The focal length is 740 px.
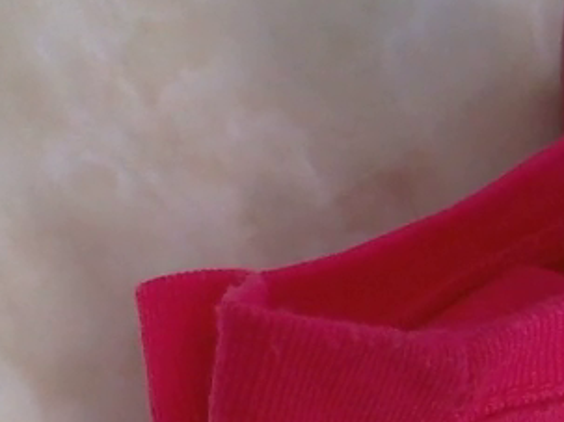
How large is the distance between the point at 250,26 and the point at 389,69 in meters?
0.038

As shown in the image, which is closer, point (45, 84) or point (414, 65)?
point (45, 84)

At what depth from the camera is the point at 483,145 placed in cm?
19.9

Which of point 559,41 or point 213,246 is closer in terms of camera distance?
point 213,246

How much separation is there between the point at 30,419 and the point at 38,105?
70mm

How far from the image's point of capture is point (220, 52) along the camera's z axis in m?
0.177

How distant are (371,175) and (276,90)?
0.105ft

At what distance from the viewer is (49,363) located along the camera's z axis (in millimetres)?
157

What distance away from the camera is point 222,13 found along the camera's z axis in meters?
0.178

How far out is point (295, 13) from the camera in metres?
0.184

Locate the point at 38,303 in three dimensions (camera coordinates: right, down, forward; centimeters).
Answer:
(-5.4, 2.1, 15.8)

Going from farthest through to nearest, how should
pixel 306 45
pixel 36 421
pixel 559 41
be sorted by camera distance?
1. pixel 559 41
2. pixel 306 45
3. pixel 36 421

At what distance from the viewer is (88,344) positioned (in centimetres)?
16.0

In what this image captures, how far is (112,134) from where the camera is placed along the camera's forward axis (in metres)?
0.167

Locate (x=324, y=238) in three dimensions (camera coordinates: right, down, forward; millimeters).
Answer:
(10, 7, 182)

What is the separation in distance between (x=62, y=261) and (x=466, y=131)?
0.356ft

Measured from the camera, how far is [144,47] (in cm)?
17.1

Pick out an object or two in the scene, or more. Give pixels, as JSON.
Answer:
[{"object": "stitched hem", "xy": [529, 398]}]
